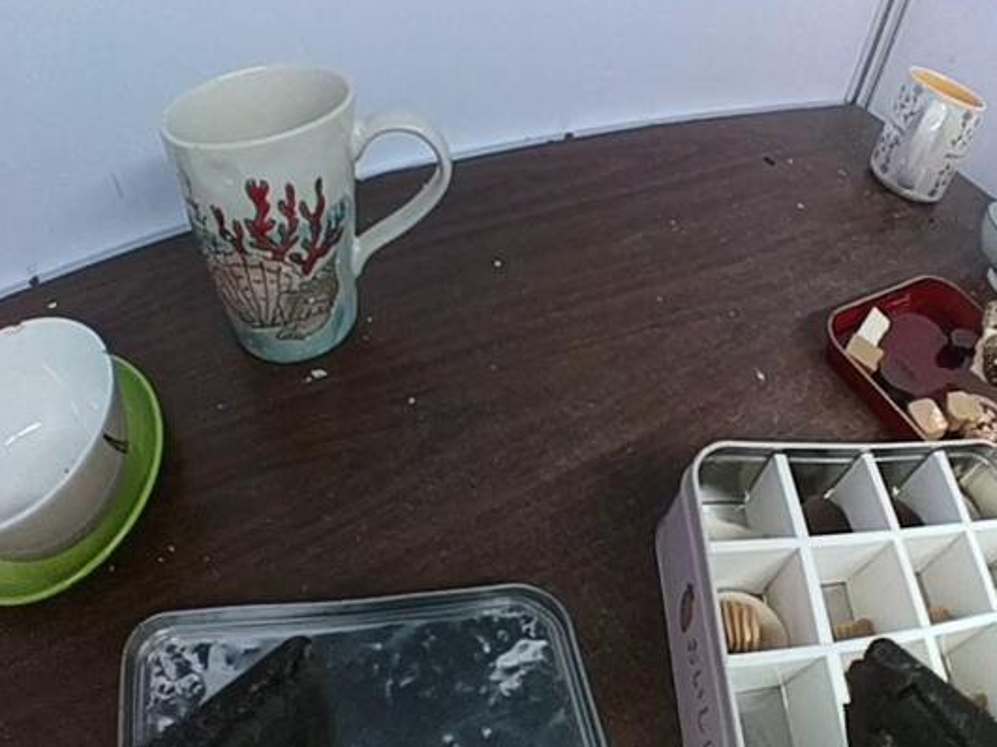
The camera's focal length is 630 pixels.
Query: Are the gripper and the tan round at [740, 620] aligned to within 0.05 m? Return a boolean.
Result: false
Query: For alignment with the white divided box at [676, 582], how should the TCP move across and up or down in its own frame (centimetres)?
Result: Go 3.6 cm to the right and 9.9 cm down.
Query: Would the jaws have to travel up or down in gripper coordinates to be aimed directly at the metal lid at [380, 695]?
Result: In the end effector's frame, the vertical direction toward the metal lid at [380, 695] is down.
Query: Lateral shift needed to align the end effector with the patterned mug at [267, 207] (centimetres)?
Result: Just about 13.8 cm to the left.
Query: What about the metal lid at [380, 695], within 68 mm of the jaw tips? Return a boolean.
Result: false
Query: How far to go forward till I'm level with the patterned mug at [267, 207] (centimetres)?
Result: 18.3 cm from the fingertips.
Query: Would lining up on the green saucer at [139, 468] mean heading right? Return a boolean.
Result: false
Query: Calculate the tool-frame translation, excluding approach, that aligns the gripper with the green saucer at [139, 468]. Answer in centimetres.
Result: In gripper coordinates, pointing the fingers straight at the green saucer at [139, 468] calls for a shift of 21.0 cm to the left and 6.1 cm down.
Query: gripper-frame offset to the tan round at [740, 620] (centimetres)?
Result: The fingertips will meet the tan round at [740, 620] after a gripper-frame move of 5.8 cm to the right, 9.7 cm down and 9.9 cm forward.
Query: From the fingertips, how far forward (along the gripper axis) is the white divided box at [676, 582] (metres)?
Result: 0.124 m along the approach axis.
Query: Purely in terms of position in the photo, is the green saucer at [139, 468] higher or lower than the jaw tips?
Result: The green saucer at [139, 468] is higher in the photo.
